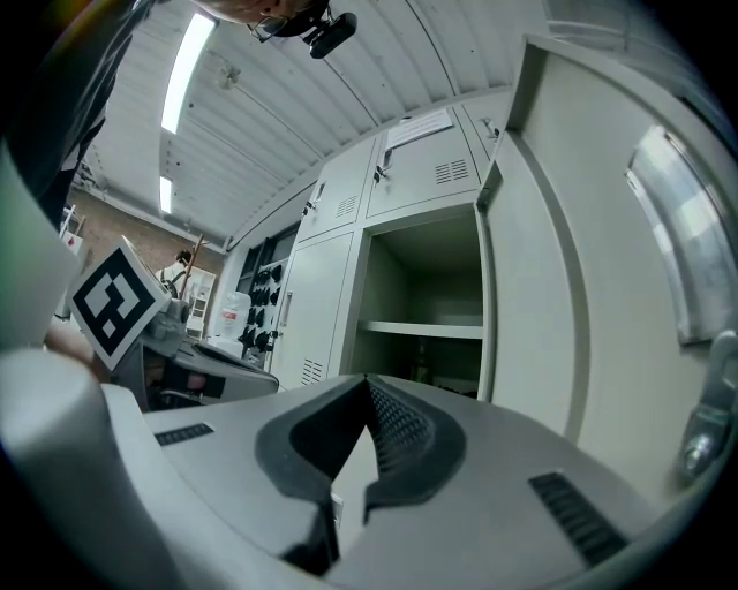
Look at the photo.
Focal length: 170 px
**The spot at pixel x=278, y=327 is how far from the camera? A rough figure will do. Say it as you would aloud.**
Forty-eight centimetres

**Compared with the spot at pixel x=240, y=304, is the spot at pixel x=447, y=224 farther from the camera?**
No

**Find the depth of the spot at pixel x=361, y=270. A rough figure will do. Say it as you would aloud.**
Thirty-eight centimetres

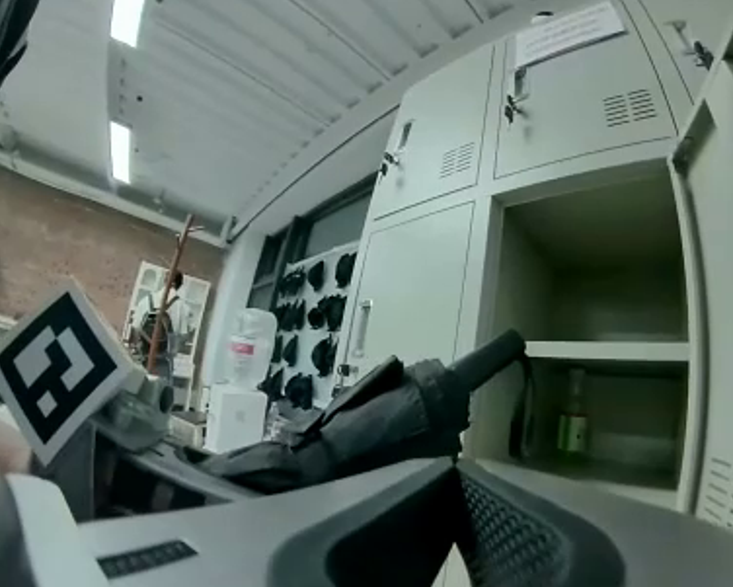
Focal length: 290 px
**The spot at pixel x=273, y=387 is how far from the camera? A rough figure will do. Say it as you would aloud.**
Two hundred fifty-five centimetres

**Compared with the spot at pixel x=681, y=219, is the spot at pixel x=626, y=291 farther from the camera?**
Yes

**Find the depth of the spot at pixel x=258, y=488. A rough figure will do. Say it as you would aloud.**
Fifteen centimetres

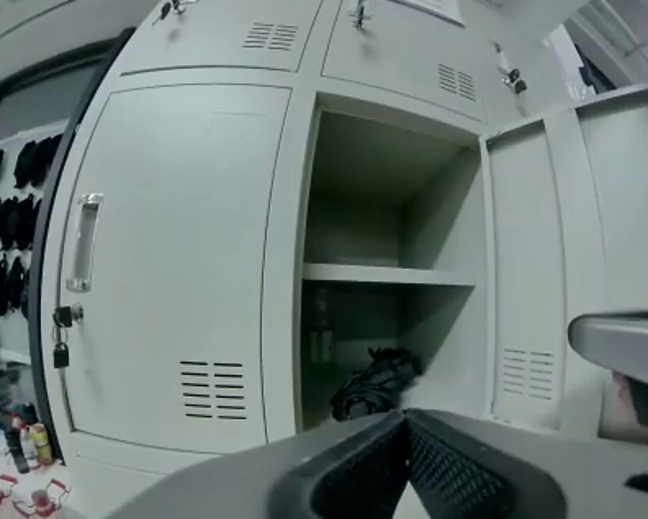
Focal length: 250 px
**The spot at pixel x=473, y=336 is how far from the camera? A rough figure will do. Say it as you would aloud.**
Thirty-one centimetres

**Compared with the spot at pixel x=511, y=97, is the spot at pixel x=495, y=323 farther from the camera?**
No

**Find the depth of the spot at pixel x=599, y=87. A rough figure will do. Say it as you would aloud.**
Ninety-two centimetres

